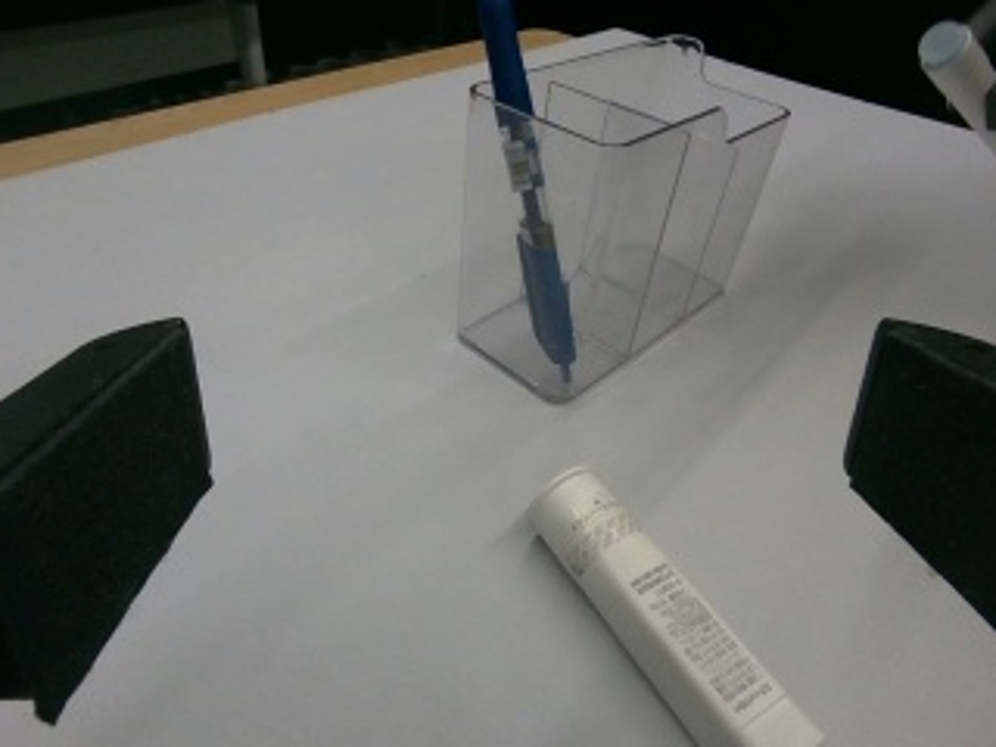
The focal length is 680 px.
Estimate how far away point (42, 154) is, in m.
0.427
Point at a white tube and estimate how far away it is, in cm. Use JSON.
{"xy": [729, 701], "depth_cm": 15.7}
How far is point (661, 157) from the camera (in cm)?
20.9
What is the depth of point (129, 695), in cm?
16.9
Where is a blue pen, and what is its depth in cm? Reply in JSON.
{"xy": [540, 269], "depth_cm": 23.0}
